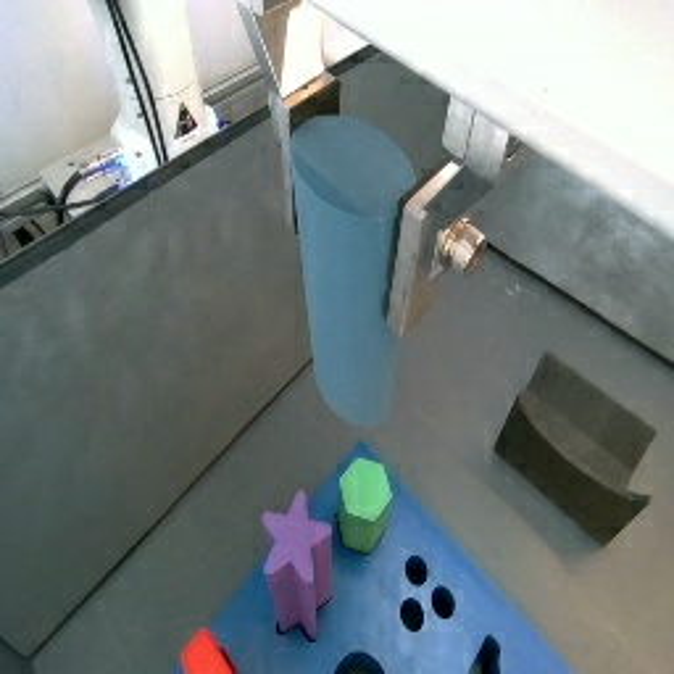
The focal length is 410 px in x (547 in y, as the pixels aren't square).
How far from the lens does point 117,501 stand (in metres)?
0.383

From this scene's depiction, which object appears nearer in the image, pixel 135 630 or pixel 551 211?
pixel 135 630

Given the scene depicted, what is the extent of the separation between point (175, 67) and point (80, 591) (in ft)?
1.551

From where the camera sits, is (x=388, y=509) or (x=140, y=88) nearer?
(x=388, y=509)

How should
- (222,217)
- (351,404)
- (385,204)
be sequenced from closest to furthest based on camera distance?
(385,204) < (351,404) < (222,217)

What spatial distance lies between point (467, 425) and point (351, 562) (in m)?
0.195

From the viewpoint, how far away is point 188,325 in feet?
1.387

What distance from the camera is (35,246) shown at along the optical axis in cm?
35.9

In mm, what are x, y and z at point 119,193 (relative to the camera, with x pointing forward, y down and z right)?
(393, -106, -201)

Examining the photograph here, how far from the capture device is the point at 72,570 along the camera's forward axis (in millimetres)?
362

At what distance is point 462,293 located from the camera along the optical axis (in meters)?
0.567

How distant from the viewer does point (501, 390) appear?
0.487 meters

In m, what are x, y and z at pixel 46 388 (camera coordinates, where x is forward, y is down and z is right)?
(0.354, 0.031, -0.245)

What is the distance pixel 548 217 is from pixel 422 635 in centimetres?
45.7

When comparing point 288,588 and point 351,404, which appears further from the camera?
point 288,588

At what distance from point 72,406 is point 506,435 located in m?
0.417

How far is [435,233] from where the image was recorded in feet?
0.375

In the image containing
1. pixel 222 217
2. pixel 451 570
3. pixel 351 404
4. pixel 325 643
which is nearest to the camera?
pixel 351 404

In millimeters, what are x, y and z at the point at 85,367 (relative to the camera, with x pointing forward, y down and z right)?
(371, 19, -221)

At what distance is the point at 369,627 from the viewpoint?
316 mm

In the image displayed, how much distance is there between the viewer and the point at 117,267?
38.7 cm

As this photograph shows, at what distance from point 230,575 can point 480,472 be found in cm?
26.4
